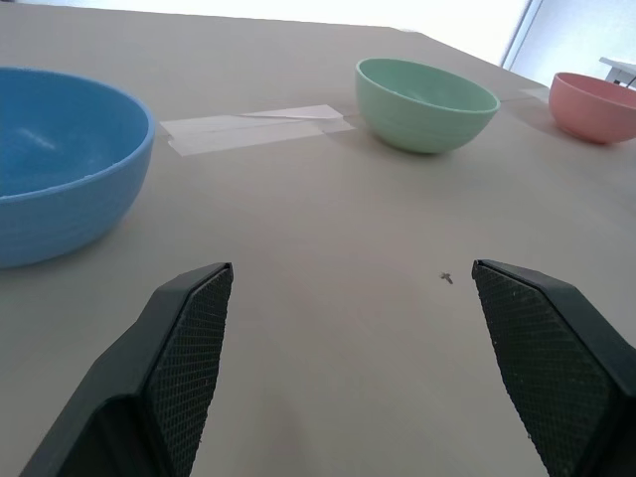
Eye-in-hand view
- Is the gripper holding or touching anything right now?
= No, nothing
- Next, the distance between the blue bowl at pixel (60, 160) and the spot at (324, 322). Give it in centimeters. A rough figure will do. Leave out the unit.
= 20
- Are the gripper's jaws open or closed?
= Open
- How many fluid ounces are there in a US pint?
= There are 16 US fluid ounces in a US pint.
- Let me know the depth of the blue bowl at pixel (60, 160). Give it in centimeters. A rough figure will do. Leave out the unit.
= 25
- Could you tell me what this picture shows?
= Two dark gripper fingers with textured pads are over a plain, light-coloured surface with a blue bowl, a green bowl, a pink bowl and some strips of pale tape.
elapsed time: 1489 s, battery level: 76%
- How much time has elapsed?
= 1489 s
